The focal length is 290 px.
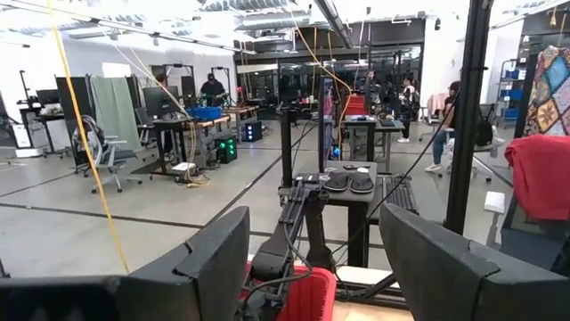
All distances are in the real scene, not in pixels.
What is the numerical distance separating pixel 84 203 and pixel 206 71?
10.817 ft

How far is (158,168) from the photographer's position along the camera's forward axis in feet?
15.064

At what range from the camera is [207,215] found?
3.219 metres

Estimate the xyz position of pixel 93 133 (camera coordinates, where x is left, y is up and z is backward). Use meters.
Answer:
(2.592, 0.401, -3.809)

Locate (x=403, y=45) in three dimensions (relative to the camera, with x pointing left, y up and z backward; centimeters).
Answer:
(-211.3, 216.0, -522.8)

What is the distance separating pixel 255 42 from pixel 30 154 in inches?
184.74

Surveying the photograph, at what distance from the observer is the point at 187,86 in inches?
203.29

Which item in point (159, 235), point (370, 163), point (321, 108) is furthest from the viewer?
point (159, 235)

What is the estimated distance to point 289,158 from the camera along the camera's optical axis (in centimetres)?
142.5

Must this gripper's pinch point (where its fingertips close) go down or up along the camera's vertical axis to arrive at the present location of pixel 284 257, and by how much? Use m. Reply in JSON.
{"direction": "down", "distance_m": 0.160}

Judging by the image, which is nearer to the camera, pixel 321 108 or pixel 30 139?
pixel 321 108

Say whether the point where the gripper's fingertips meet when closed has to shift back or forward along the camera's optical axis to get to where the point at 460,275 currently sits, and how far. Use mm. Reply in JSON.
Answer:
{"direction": "back", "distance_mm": 46}

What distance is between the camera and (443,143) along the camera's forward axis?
3.643m

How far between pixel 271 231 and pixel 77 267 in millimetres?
1677

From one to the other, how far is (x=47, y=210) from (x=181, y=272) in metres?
4.411

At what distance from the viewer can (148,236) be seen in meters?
2.838

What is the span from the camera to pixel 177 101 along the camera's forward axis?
4.552m

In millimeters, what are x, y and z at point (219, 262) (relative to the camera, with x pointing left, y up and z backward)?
(17, -24, -71)

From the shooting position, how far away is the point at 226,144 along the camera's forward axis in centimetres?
496.2

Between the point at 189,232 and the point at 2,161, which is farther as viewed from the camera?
the point at 2,161

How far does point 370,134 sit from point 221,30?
3.632 metres

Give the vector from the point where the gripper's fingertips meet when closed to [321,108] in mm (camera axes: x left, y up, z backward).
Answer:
(-139, 256, -1132)

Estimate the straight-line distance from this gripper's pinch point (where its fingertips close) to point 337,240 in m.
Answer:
2.740

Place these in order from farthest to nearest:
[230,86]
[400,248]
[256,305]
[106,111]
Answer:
[230,86] > [106,111] > [256,305] > [400,248]

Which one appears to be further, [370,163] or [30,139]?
[30,139]

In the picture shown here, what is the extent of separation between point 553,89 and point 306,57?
3.747m

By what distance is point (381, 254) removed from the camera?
8.021 feet
